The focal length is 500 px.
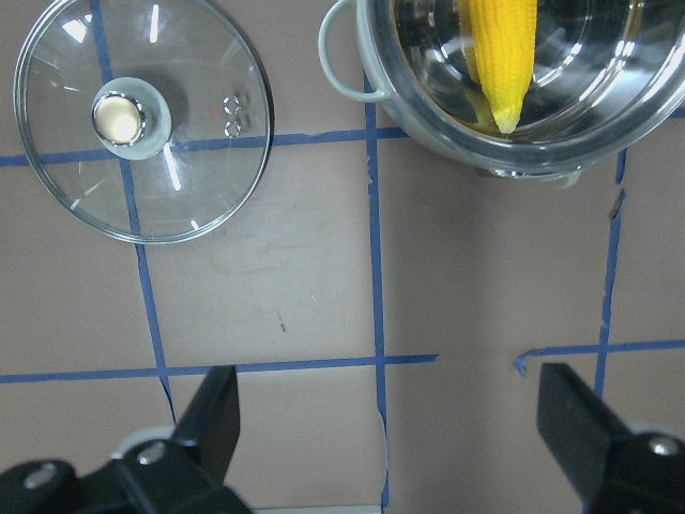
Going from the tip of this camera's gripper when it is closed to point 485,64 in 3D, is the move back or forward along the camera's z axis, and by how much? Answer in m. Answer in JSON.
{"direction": "forward", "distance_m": 0.235}

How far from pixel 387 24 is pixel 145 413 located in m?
0.481

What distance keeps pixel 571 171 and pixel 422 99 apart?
12.1 centimetres

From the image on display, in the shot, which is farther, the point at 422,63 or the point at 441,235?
the point at 441,235

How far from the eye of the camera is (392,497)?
0.594 metres

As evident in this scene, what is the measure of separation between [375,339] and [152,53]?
35.3 centimetres

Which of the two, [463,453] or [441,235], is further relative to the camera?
[463,453]

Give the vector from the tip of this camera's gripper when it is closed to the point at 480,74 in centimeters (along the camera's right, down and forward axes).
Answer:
(9.3, -18.5, 24.7)

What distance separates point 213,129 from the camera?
474mm

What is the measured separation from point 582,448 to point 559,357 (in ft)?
1.513

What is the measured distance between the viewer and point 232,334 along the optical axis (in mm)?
535

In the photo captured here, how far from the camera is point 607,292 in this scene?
20.41 inches

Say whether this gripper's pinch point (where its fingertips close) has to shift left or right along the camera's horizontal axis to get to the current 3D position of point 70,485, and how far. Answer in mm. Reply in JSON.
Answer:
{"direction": "left", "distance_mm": 64}

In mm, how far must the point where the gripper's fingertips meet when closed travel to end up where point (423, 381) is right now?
409

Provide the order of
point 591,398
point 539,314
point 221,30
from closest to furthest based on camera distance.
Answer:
point 591,398, point 221,30, point 539,314

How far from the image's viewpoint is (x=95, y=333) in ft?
1.757

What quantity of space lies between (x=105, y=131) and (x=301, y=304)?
0.798 feet

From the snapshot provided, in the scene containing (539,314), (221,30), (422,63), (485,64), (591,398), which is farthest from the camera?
(539,314)

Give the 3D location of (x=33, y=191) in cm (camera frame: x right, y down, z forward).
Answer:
(-31.3, -6.3, 49.2)

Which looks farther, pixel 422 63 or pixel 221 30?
pixel 221 30

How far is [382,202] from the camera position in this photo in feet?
1.618

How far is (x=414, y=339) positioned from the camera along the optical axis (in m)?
0.536

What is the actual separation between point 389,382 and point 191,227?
0.877 ft

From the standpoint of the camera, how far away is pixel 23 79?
45.7 centimetres

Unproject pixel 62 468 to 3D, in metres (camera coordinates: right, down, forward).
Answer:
(-0.055, 0.041, 0.095)

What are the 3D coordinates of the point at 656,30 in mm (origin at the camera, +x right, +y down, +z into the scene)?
(220, -162, 358)

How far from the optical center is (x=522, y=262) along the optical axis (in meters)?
0.509
